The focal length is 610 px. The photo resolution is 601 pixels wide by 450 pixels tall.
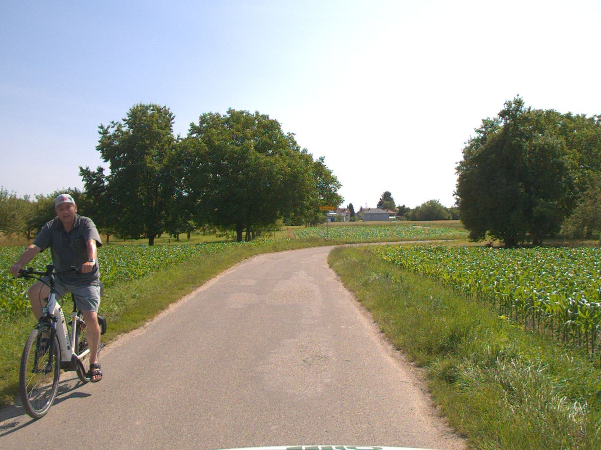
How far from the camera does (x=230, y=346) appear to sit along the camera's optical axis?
7.63m

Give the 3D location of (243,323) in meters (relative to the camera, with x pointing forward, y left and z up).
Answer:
(9.35, 0.88, -1.45)

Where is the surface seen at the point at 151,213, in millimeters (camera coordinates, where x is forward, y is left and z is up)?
(57035, 13952, 993)

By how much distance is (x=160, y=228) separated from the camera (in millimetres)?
57183

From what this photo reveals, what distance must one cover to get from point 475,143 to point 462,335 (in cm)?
4307

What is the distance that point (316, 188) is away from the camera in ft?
178

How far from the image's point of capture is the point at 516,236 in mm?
40399

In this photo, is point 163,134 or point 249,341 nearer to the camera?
point 249,341

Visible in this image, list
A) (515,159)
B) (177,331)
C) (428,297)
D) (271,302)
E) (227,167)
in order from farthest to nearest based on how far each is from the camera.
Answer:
(227,167)
(515,159)
(271,302)
(428,297)
(177,331)

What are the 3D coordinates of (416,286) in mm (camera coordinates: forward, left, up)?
(11790, -2262, -1148)

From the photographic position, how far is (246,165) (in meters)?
54.8

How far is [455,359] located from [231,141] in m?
51.6

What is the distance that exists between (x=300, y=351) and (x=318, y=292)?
626cm

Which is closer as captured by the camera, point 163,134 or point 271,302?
point 271,302

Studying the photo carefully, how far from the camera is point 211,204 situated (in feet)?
180

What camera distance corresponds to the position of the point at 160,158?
58689 mm

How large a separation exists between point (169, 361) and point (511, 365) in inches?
147

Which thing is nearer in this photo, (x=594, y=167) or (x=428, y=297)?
(x=428, y=297)

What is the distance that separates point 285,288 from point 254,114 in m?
48.7

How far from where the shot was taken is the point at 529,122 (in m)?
43.2

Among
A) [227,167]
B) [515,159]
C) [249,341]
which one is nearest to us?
[249,341]

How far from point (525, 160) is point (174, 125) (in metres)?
36.9

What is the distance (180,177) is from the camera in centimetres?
5693
